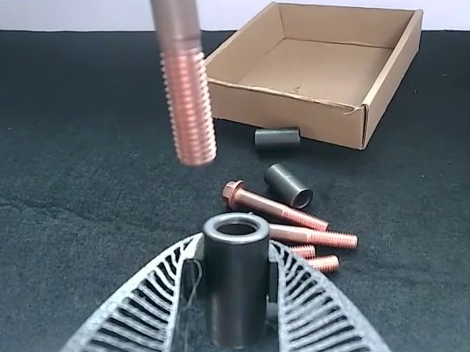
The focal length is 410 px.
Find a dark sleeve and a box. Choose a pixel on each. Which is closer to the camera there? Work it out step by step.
Dark sleeve: pixel (235, 285), depth ~ 12.1 cm
Box: pixel (318, 61), depth ~ 41.1 cm
Depths: 12.1 < 41.1
Answer: dark sleeve
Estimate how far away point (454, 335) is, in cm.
21.5
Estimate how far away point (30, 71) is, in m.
0.52
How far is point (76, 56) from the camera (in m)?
0.53
